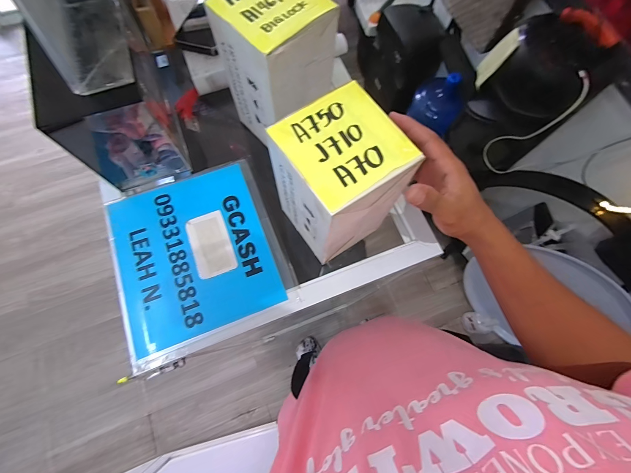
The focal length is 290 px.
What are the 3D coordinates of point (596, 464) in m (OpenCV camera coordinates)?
(0.149, 0.121, 0.152)

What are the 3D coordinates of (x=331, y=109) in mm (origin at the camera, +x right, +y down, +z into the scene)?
(13, -108, 243)

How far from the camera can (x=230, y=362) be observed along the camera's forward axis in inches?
50.82

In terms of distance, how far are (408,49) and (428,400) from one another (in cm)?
143.0

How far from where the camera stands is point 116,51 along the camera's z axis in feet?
0.96

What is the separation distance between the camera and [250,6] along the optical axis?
27.3 cm

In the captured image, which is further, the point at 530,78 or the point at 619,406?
the point at 530,78

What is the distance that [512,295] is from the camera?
340 millimetres

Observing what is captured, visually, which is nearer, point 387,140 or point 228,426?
point 387,140

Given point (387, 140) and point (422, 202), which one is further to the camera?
point (422, 202)

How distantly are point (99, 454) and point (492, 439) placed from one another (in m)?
1.49

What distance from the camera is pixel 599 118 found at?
85.9 centimetres

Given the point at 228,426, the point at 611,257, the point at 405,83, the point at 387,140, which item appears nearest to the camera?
the point at 387,140

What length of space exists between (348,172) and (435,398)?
19.3 centimetres

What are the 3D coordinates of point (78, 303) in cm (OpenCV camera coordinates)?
(-116.3, 33.0, 141.1)

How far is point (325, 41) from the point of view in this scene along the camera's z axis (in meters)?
0.30

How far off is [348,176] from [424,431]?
19.4cm

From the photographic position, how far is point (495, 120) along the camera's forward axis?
863mm

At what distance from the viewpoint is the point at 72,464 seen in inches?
42.28

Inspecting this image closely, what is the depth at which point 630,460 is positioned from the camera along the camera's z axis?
0.502ft

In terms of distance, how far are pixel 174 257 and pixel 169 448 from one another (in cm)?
118.7

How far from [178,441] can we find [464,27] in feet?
6.35

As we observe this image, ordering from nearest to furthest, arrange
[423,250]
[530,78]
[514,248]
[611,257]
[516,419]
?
1. [516,419]
2. [514,248]
3. [423,250]
4. [530,78]
5. [611,257]
